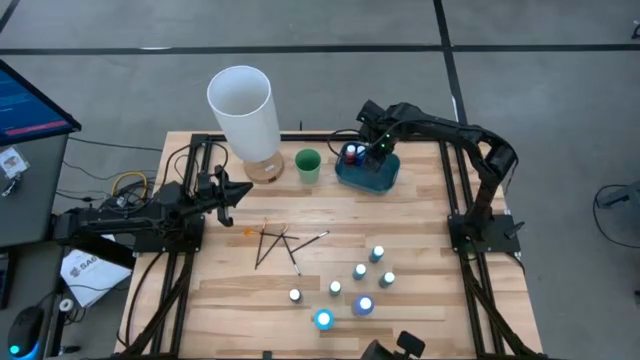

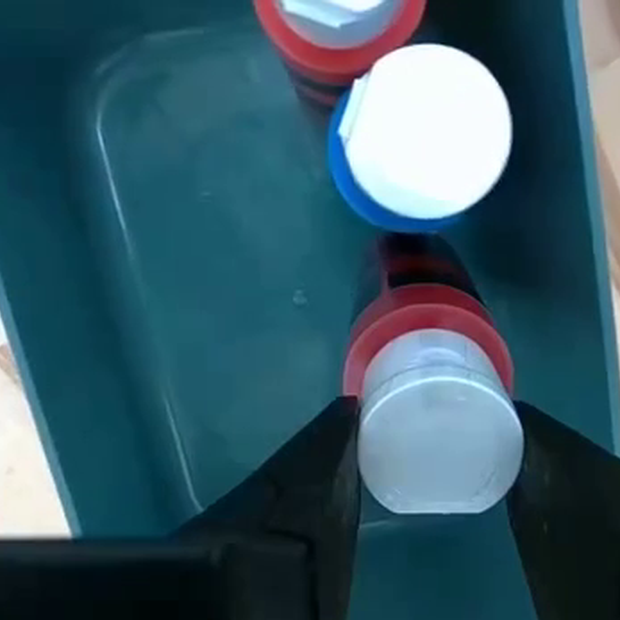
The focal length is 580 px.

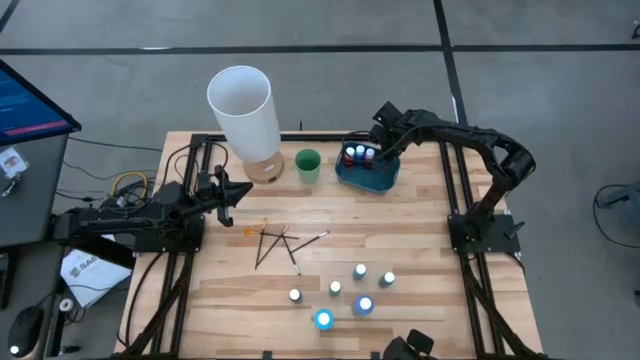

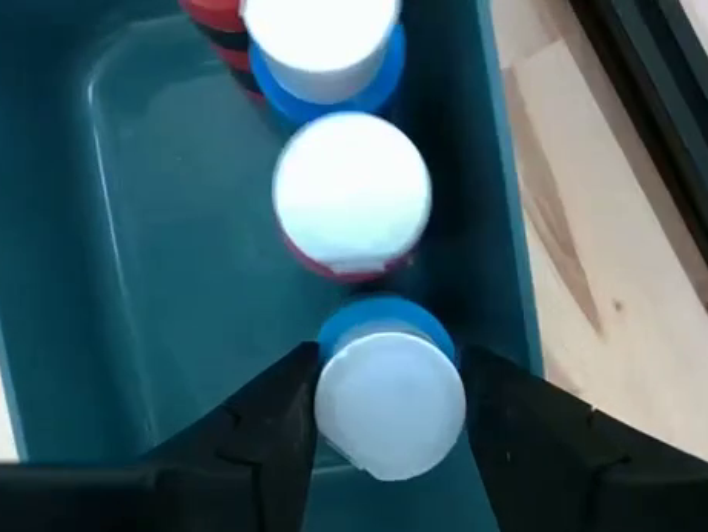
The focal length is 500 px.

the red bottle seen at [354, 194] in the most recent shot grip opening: 0.03m
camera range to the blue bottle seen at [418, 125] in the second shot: 0.09m
